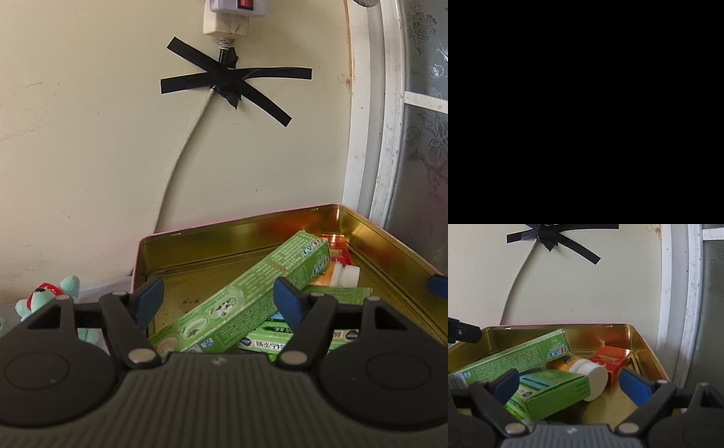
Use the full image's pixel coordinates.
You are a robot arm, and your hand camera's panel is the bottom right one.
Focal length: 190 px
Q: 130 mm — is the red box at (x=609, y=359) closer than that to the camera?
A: no
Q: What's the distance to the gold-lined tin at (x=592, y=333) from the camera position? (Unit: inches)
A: I'd estimate 14.8 in.
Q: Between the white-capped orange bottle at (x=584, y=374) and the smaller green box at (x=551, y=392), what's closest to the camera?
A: The smaller green box is in front.
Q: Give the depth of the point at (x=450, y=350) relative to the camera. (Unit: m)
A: Somewhere near 0.262 m.
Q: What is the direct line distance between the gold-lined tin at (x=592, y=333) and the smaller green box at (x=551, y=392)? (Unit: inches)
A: Close to 8.0 in.
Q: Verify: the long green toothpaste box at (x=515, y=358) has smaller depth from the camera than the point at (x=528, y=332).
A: yes
